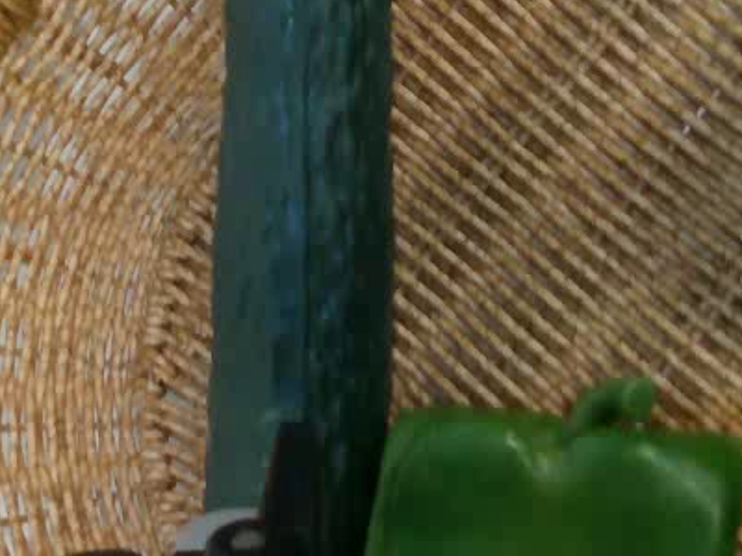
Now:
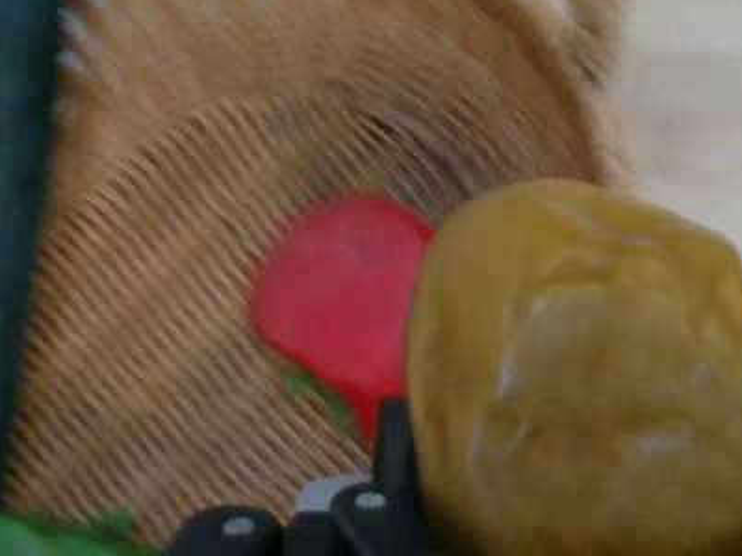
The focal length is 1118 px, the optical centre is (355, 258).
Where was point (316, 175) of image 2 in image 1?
out of view
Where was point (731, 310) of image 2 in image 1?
out of view
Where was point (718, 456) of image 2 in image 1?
out of view
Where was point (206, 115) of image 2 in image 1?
out of view
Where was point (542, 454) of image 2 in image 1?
out of view
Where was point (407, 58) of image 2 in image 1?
out of view
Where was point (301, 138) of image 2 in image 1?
out of view
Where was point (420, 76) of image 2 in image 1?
out of view
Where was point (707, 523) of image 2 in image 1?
out of view
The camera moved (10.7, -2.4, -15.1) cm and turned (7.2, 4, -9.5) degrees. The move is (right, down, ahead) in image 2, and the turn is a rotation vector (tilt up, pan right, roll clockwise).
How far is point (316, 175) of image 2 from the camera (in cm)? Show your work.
Same point in image 1: out of view, so can't triangulate
Estimated depth ≈ 41.8 cm
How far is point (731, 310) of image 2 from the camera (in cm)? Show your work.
Same point in image 1: out of view, so can't triangulate
Estimated depth ≈ 14.0 cm
